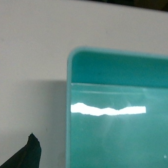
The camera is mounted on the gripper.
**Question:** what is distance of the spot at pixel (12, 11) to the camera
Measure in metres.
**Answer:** 0.288

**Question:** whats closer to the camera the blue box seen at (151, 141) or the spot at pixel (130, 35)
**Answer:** blue box seen at (151, 141)

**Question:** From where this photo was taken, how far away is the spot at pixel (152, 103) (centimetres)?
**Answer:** 28.4

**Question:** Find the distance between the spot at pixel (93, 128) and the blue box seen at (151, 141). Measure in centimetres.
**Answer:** 8.7

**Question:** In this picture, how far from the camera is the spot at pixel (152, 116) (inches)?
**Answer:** 11.0

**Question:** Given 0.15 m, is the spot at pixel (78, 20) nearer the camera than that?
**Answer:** no

